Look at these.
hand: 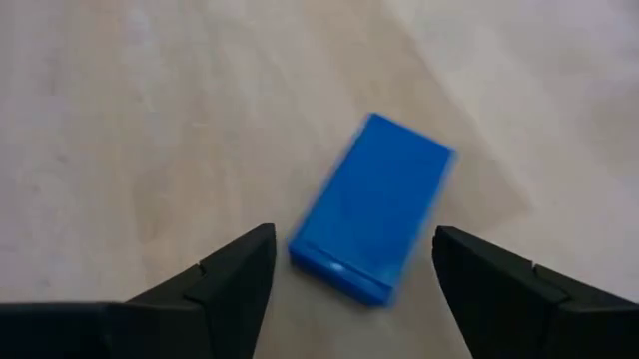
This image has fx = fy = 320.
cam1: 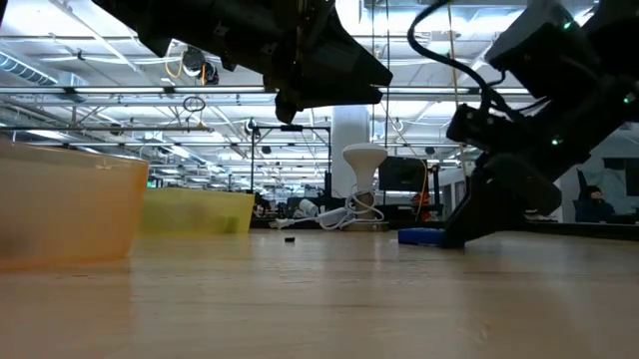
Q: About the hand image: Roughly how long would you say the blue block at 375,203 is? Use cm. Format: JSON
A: {"answer_cm": 6}
